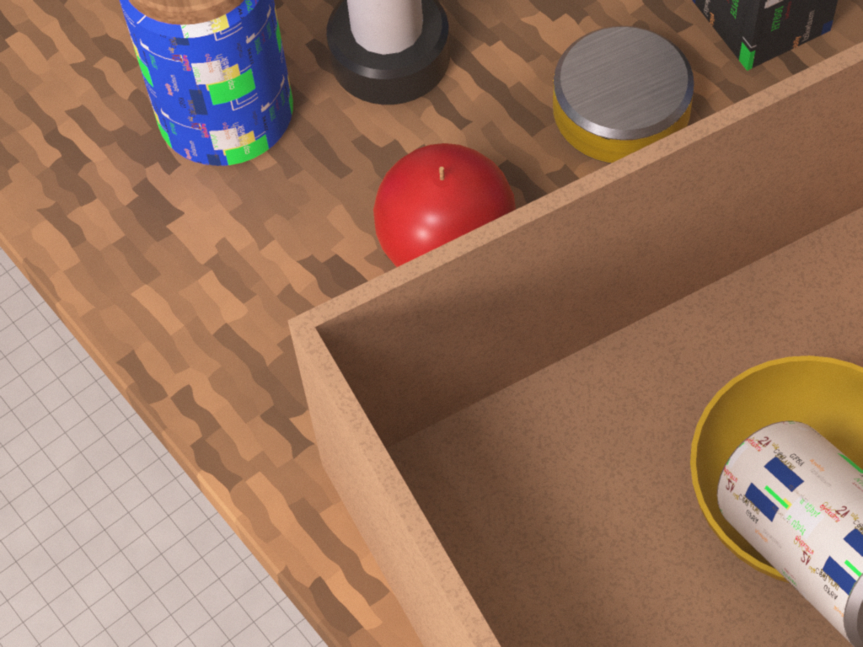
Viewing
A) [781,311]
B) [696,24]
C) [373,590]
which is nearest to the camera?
[373,590]

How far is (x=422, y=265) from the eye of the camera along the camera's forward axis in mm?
873

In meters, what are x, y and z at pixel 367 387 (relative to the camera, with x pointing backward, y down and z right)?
(-0.939, 0.034, -0.034)

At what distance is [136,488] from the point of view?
204.2 cm

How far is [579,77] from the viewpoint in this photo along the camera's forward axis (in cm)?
108.9

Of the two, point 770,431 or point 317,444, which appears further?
point 317,444

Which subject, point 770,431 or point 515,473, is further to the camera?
point 515,473

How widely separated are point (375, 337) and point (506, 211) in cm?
15.7

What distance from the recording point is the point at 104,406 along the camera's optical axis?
2093mm

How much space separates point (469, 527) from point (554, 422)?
0.262 feet

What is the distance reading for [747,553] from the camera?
3.121ft

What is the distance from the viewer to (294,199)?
1.097 m

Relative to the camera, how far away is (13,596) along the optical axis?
78.17 inches

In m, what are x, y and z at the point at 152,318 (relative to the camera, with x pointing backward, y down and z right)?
(-1.061, -0.003, -0.165)

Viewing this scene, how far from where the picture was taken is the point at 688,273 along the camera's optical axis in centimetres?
102.5

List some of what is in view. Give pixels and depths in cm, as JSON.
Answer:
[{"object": "can", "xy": [621, 92], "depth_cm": 108.2}]

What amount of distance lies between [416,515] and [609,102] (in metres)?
0.365

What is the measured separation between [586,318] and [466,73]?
0.214 m
